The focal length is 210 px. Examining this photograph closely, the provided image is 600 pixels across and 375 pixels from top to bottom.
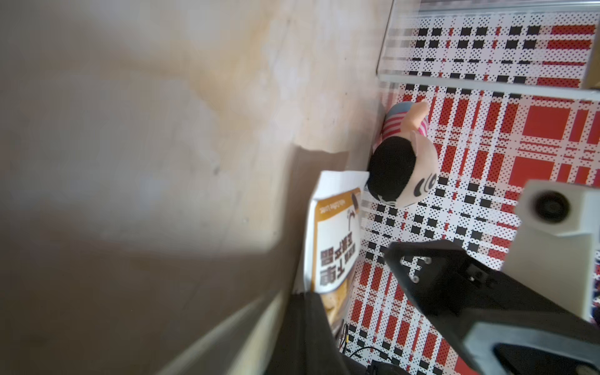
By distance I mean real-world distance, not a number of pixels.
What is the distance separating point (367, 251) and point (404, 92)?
451mm

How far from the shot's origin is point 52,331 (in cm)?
3.1

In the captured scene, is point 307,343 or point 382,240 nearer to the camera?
point 307,343

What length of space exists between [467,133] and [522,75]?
0.541ft

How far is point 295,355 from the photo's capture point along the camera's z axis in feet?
0.201

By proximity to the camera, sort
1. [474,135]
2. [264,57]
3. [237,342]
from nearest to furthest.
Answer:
1. [264,57]
2. [237,342]
3. [474,135]

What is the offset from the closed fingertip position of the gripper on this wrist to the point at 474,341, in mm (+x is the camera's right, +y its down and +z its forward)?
(86, 23, 11)

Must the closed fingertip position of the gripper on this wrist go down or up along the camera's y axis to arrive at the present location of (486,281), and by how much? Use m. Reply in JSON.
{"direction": "down", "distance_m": 0.023}

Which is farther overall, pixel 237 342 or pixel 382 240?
pixel 382 240

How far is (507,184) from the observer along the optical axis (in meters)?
0.519

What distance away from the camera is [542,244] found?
0.510ft

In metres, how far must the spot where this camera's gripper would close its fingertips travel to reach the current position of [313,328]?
0.025

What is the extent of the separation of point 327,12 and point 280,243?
91 millimetres

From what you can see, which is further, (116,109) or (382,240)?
(382,240)

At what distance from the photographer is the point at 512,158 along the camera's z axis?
51.5cm

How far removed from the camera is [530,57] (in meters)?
0.502

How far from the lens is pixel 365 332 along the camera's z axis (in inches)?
25.45

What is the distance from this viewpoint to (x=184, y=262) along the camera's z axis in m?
0.049

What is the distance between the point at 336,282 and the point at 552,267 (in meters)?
0.162

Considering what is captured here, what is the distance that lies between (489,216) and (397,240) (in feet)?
0.744

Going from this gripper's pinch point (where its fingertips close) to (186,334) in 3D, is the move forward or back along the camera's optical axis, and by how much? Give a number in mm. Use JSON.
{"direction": "back", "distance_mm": 40}

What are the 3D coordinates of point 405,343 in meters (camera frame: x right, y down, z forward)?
(0.294, 0.425, 0.604)

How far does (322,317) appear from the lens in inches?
3.04

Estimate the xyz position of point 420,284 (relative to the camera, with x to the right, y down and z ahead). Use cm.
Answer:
(11.0, 8.8, 19.8)

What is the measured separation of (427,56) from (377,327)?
0.747m

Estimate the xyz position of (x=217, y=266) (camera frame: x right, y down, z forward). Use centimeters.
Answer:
(-2.5, 2.2, 6.1)

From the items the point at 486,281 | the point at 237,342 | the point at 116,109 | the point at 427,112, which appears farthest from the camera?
the point at 427,112
